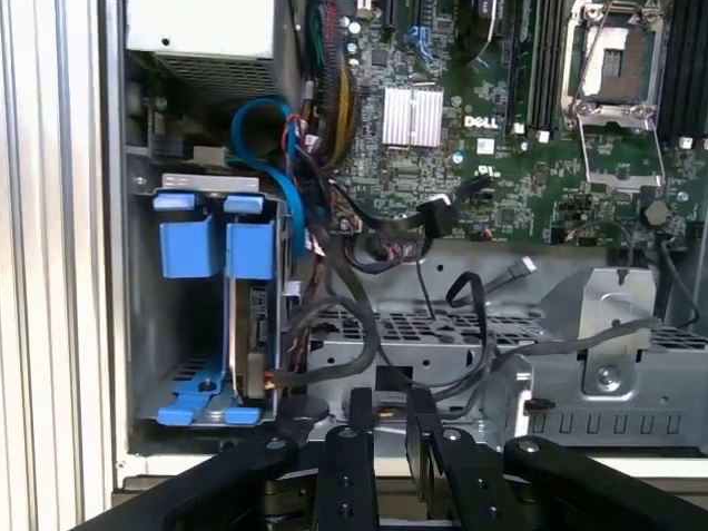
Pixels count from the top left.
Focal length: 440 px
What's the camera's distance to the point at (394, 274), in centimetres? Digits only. 36.3
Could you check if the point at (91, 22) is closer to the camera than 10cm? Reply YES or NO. NO
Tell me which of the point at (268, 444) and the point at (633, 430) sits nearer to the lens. point at (268, 444)
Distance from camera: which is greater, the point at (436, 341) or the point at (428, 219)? point at (428, 219)
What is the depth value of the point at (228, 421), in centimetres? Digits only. 21.3
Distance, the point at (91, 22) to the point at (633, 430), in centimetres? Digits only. 37.9
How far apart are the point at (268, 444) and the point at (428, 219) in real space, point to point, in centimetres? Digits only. 25.1
